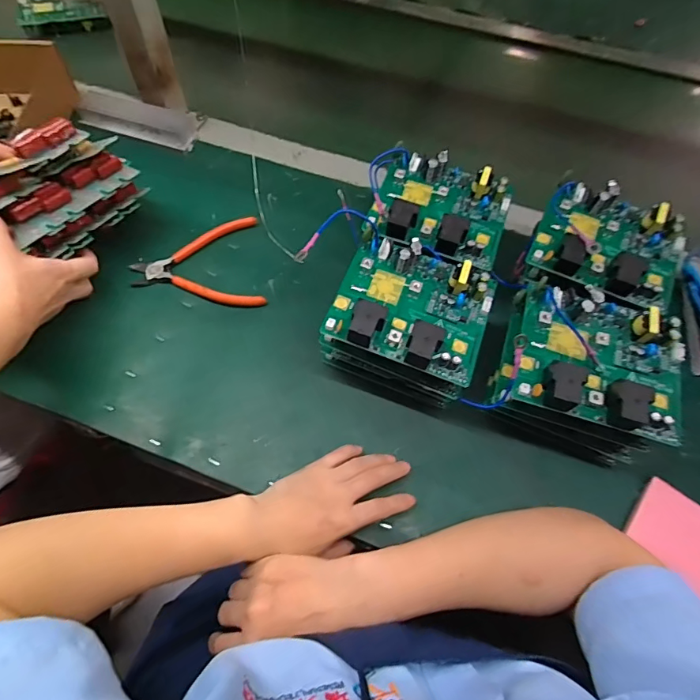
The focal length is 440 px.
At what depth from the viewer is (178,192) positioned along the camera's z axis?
53.5 cm

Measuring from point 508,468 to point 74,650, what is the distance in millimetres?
333

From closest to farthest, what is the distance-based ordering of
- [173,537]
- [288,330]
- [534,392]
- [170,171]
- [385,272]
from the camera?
[173,537]
[534,392]
[385,272]
[288,330]
[170,171]

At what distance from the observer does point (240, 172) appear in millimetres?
561

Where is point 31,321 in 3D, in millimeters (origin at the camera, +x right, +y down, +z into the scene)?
(-259, -23, 357)

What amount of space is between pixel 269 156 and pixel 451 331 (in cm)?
36.6

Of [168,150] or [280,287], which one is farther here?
[168,150]

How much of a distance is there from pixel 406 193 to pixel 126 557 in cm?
38.8

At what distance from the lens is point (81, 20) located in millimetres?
713

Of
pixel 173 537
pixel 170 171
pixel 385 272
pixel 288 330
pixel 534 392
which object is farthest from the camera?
pixel 170 171

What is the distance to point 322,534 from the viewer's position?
1.116ft

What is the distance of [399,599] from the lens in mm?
302

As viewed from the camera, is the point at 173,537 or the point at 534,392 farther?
the point at 534,392

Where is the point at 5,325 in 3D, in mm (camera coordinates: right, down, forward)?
(-257, -19, 328)

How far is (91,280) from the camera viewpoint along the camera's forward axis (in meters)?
0.465

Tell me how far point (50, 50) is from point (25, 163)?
0.301 m

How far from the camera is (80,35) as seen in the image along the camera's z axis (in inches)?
28.36

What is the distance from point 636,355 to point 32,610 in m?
0.443

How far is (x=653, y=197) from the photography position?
88.0cm

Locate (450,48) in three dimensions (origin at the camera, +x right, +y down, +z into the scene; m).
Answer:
(0.171, -0.513, 0.746)

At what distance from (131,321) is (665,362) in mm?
495

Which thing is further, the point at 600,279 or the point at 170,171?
the point at 170,171

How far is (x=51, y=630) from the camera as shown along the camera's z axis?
202 mm
